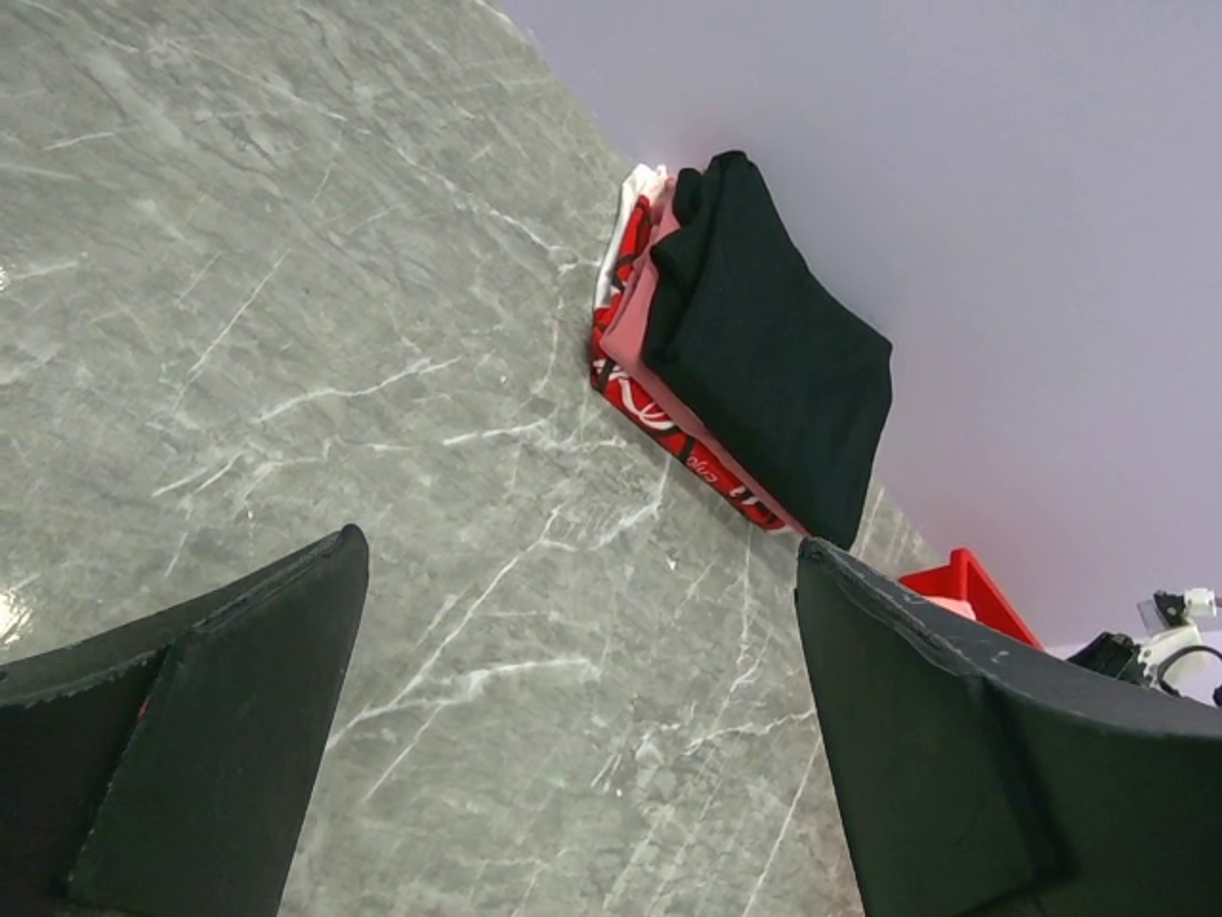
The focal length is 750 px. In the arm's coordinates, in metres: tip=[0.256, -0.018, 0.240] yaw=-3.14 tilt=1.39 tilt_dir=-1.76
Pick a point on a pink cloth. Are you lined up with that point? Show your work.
Pink cloth: at (625, 333)
Spot straight below the gripper: (173, 669)
Offset right in the picture ≈ 0.206 m
Offset up in the picture ≈ 0.240 m
Picture right, in the arm's axes = (cos(yaw), sin(yaw)) = (cos(-3.14), sin(-3.14)) = (-1.000, -0.002)
Picture up, in the arm's axes = (-sin(yaw), cos(yaw)) = (0.002, -1.000)
Move = offset right × picture right + offset up × picture up = 0.206 × (-1.000, -0.002) + 0.240 × (0.002, -1.000) = (-0.206, -0.240) m
Target = tip + move = (0.256, -0.018) + (-0.206, -0.240) = (0.050, -0.258) m
Distance to move = √((-0.206)² + (-0.240)²) = 0.316 m
Lined up (within 0.02 m)? 0.316 ≥ 0.02, so no
